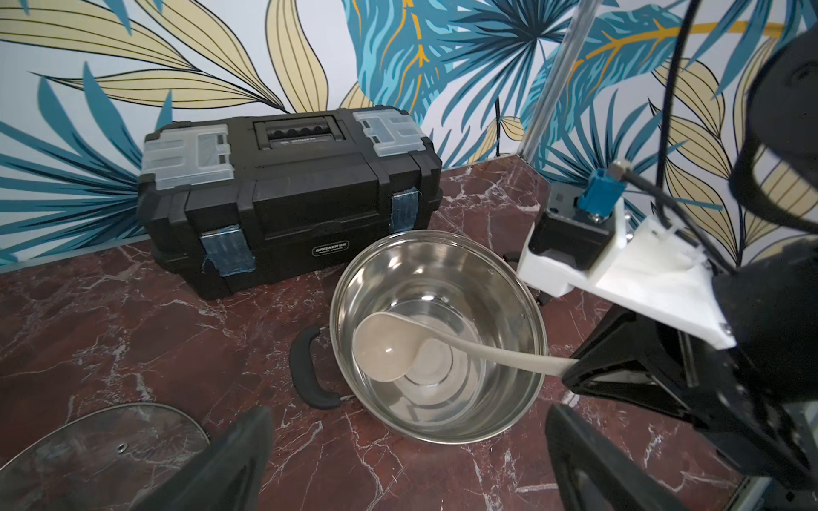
Is the tool tip left of the black handle at (x=325, y=400)? no
How far forward must the end effector still travel before its fingertips draw level with the bowl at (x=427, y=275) in inches? Roughly is fine. Around 13 in to go.
how far do I still have to push forward to be even with the spoon
(Unit: inches) Roughly is fine. Around 8 in to go.
Along the approach direction, how far is the black handle at (x=325, y=400) past the fingertips in inches? Roughly is fine. Approximately 5 in.
Looking at the gripper, is the bowl off to its left or its right? Right, judging by the image.
Camera view: the spoon left or right of the gripper? Left, no doubt.
